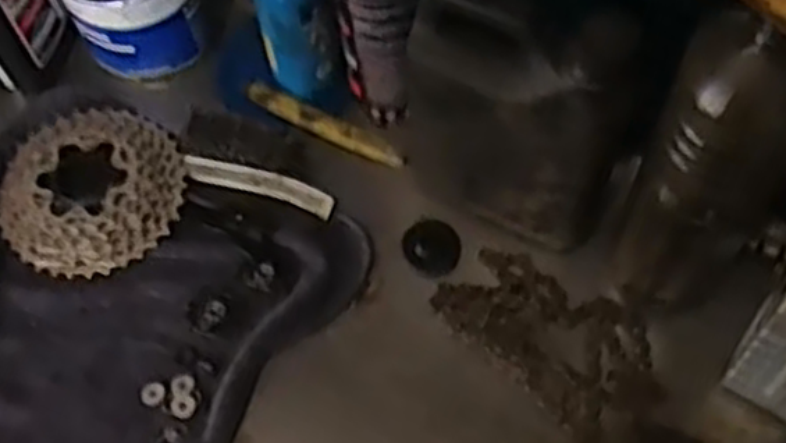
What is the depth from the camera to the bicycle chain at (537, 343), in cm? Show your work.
Edge pixels: (481, 250), (658, 403)
Real span across the view ≈ 15.4 cm
Apparent span = sqrt((658 - 481)^2 + (403 - 250)^2) = 234 px
Focal length ≈ 990 px
Distance from the camera = focal length * real span / apparent span = 990 * 15.4 / 234 = 65.2 cm
